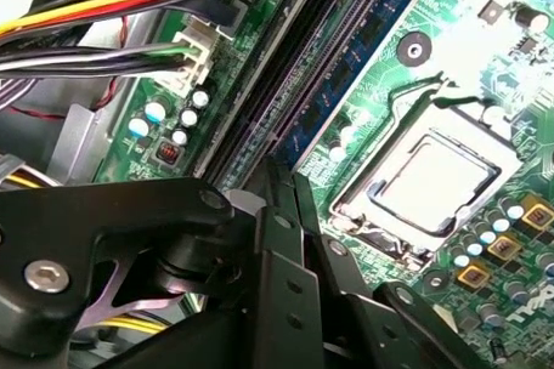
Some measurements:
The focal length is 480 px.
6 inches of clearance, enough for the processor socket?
Yes.
